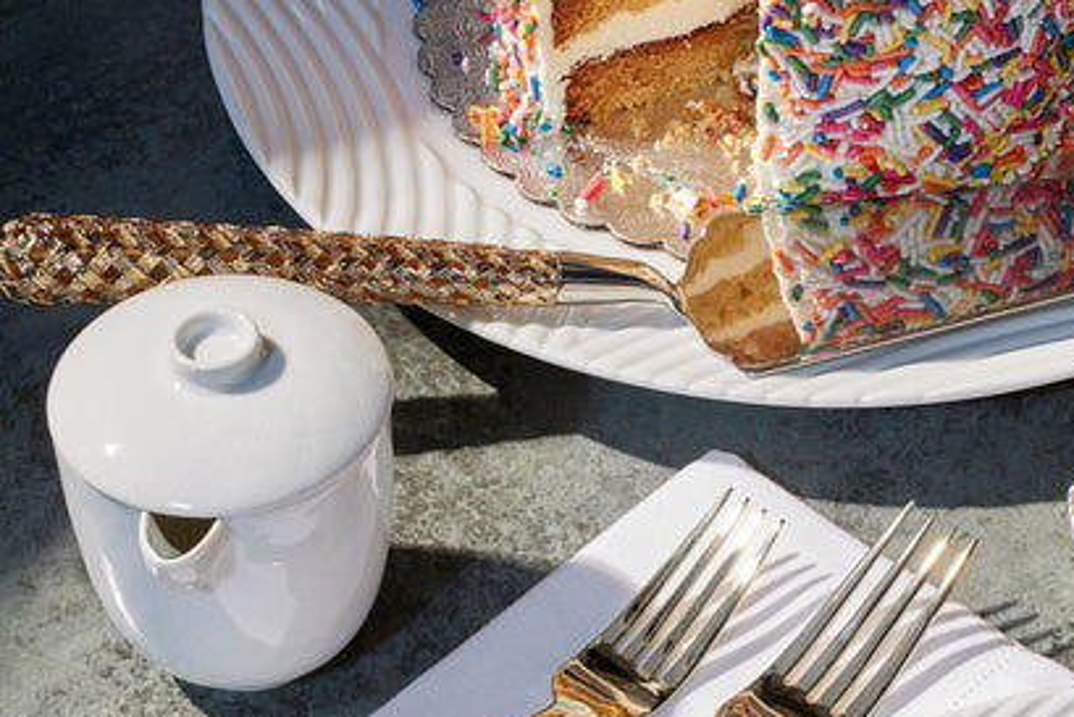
Before I do anything, I need to know how wide the white ceramic sugar bowl is. 8 cm
What's the span of the sugar bowl lid along its longest direction? 7 cm
Camera-to-sugar bowl lid range? 70 cm
